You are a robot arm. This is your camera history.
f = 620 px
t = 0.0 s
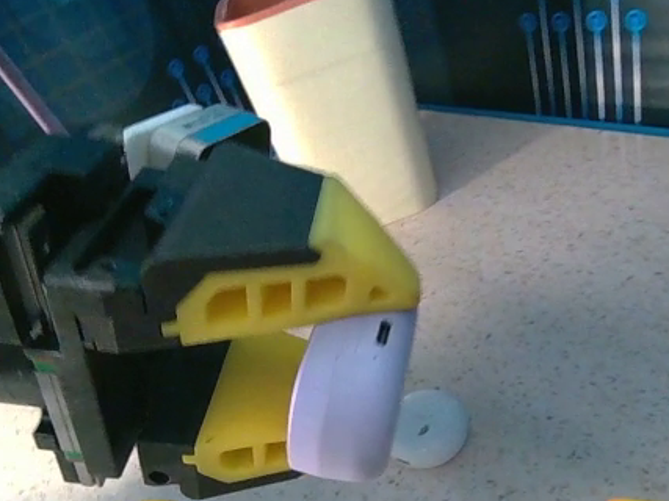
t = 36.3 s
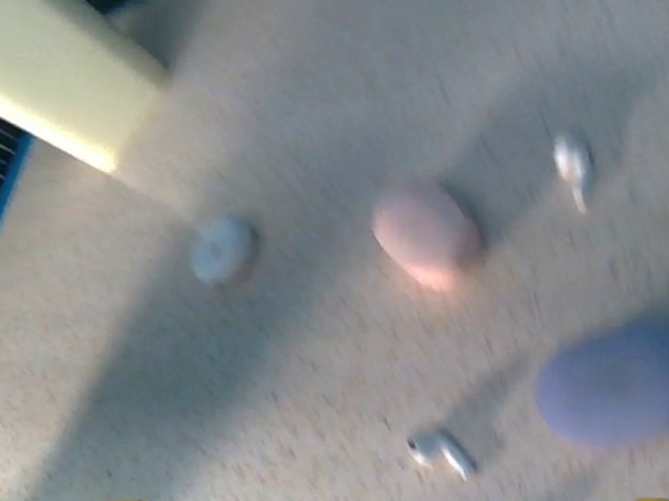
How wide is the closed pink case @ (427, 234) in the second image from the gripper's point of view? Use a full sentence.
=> The width across the closed pink case @ (427, 234) in the second image works out to 41 mm.
